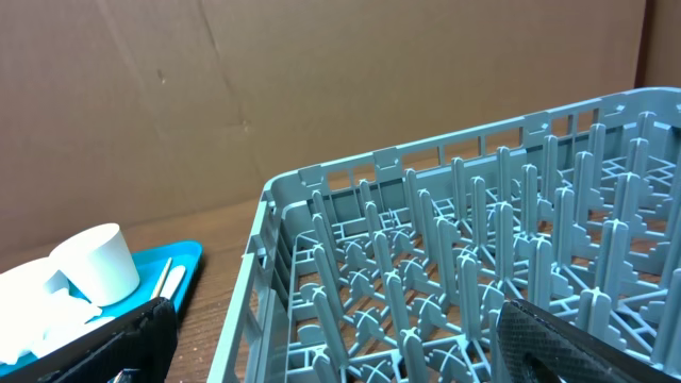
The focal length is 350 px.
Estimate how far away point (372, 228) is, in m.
0.40
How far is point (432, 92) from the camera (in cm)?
57.4
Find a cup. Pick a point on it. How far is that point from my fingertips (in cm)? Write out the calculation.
Where the fingertips would meet: pixel (336, 316), depth ≈ 9.5 cm
Cup: pixel (90, 256), depth ≈ 38.8 cm
Ahead = object depth - fingertip depth = 38.8 - 9.5 = 29.3 cm
Right of the fingertips ≈ -28.0 cm
Down from the fingertips ≈ 4.1 cm
Distance = √(ahead² + right² + down²) = √(29.3² + (-28.0)² + 4.1²) = 40.7 cm
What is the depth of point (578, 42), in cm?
54.5
